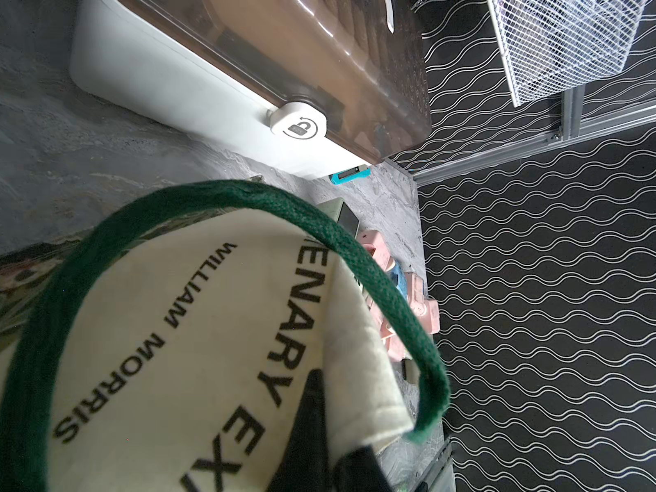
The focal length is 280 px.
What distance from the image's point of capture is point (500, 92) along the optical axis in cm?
57.0

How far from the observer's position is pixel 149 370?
3.94 inches

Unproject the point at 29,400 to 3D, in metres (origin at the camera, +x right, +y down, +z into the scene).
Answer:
(-0.088, 0.043, 0.085)

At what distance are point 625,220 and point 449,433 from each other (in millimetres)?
705

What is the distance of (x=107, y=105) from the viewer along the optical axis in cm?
25.4

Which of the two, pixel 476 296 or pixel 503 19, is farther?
pixel 476 296

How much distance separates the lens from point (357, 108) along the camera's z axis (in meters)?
0.264

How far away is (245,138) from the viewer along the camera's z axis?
31.3 centimetres

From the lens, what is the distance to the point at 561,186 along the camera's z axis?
72.2cm

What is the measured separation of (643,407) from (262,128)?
92.6 centimetres

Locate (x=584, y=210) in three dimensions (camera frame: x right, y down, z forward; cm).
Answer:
(65.6, -8.6, 68.5)

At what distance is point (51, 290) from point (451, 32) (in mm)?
561

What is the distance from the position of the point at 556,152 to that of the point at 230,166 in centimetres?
86.1

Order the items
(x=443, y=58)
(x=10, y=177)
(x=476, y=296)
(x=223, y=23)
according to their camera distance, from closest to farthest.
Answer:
(x=223, y=23) → (x=10, y=177) → (x=443, y=58) → (x=476, y=296)

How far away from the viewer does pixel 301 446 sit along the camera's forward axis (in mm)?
63

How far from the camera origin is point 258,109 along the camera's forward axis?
25.5 centimetres

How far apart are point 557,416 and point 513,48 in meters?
0.803

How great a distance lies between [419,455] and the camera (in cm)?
67.1

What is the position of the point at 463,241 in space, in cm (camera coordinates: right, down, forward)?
(43.5, -1.6, 87.2)

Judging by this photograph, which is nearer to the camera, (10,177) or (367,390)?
(367,390)

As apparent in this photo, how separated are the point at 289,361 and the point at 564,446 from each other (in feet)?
3.021

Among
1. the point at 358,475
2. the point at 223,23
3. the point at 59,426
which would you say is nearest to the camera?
the point at 358,475

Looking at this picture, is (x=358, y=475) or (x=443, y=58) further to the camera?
(x=443, y=58)
